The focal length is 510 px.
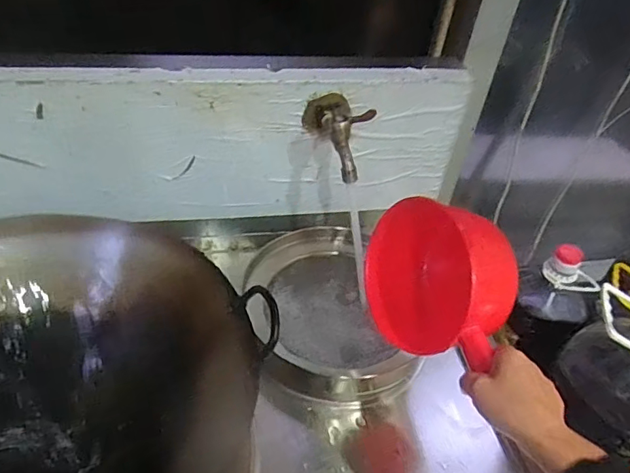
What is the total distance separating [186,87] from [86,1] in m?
0.601

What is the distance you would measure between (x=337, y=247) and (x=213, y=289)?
0.320 m

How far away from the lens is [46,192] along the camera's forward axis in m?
0.803

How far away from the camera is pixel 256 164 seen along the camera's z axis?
84.2cm

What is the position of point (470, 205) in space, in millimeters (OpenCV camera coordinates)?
(424, -85, 1397)

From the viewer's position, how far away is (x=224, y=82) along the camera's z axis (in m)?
0.726

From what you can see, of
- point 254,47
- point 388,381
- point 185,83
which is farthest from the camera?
point 254,47

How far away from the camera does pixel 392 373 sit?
78.5 cm

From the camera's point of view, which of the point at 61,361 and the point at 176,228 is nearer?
the point at 61,361

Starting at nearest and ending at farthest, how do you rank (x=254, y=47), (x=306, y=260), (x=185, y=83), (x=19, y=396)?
(x=19, y=396)
(x=185, y=83)
(x=306, y=260)
(x=254, y=47)

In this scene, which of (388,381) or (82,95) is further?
(388,381)

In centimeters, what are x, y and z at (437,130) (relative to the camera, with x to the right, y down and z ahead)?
(20.7, -17.8, 85.9)

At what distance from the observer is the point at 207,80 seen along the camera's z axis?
0.718m

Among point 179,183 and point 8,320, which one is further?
point 179,183

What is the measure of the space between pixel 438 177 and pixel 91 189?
588 mm

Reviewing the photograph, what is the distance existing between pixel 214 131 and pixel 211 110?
40mm

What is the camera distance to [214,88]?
728mm

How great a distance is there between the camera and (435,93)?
2.641 ft

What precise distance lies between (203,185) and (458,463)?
569mm

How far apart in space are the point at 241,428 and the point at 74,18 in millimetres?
987

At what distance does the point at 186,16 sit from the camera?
4.096 ft

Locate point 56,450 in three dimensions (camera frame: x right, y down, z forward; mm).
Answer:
(-301, 248, 592)

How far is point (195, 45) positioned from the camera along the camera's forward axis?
50.63 inches
